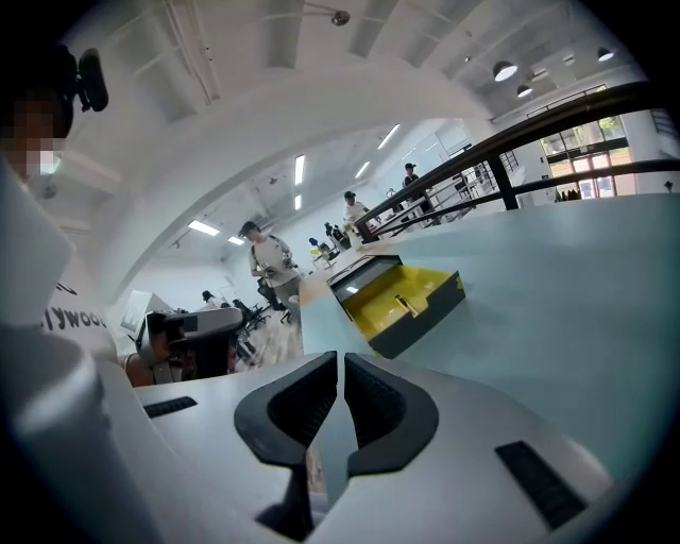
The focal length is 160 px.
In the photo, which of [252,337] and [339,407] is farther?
[252,337]

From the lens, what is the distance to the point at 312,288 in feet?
3.505

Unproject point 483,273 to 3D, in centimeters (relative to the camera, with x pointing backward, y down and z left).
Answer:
(-25.7, -0.3, -28.4)

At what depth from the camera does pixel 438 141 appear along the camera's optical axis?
347.7cm

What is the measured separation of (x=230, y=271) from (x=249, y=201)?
2.657 m

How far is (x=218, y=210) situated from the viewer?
135.95 inches

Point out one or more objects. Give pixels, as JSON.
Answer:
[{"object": "black railing", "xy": [551, 123]}]

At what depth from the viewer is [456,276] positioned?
0.231 metres

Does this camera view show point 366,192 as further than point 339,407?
Yes

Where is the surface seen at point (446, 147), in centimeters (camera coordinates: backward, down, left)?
(-342.2, -371.0, -307.0)

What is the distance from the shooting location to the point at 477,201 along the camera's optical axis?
1.968 ft

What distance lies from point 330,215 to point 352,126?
156.62 inches

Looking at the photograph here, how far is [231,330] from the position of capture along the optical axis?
168 millimetres

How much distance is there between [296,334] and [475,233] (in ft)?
8.904

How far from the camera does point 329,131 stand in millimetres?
1589

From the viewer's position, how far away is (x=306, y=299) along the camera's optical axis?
90.5 cm

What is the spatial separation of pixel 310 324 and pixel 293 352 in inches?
73.38

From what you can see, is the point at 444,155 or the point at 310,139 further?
the point at 444,155
